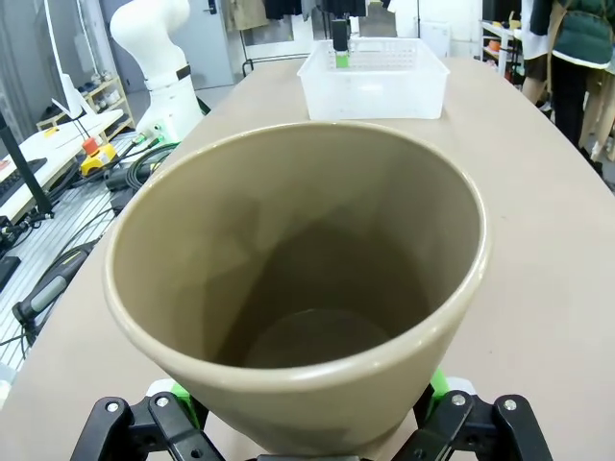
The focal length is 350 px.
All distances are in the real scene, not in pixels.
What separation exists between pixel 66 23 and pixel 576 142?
4022 mm

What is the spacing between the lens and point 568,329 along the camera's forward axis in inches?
7.77

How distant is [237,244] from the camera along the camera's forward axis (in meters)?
0.132

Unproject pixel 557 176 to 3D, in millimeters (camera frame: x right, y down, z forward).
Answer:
(293, -80, 333)

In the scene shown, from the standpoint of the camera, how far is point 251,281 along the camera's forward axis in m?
0.145

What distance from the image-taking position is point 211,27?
3.220 metres

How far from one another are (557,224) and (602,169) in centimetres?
214.7

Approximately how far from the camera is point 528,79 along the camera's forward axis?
1.722 metres

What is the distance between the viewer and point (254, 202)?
5.02 inches

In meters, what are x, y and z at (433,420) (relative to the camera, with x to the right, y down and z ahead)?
(0.034, 0.049, 0.084)

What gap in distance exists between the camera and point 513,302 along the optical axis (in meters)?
0.225

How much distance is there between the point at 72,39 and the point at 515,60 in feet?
12.548

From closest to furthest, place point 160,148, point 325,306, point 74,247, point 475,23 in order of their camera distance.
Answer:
point 325,306
point 74,247
point 160,148
point 475,23

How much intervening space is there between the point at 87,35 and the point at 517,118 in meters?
3.661

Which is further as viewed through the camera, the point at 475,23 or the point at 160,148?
the point at 475,23

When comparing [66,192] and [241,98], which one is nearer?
[241,98]

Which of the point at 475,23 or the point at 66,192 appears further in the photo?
the point at 475,23

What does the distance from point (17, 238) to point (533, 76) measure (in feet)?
8.311

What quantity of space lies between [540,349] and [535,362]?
0.039 feet

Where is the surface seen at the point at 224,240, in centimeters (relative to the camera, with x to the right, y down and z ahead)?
(-3.2, -0.1, 12.7)

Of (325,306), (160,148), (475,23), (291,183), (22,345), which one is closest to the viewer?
(291,183)

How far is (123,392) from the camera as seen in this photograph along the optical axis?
20.6 cm

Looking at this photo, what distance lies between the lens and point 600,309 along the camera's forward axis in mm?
202
